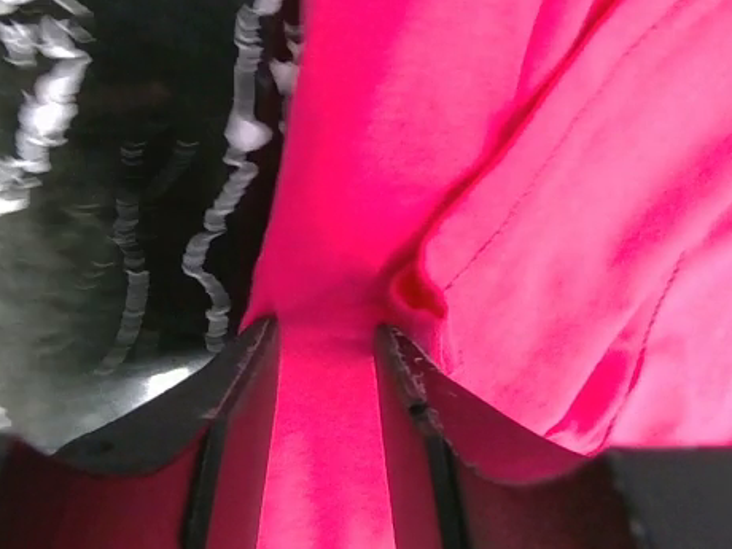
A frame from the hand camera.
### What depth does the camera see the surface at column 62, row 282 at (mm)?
129mm from the camera.

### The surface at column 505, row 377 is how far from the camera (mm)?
177mm from the camera.

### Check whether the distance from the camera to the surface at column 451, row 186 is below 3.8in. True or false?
false

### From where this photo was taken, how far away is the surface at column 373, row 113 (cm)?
The surface at column 373, row 113 sits about 13.6cm away.

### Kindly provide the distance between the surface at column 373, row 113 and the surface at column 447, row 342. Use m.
roughly 0.062m

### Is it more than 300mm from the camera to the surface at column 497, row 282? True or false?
false

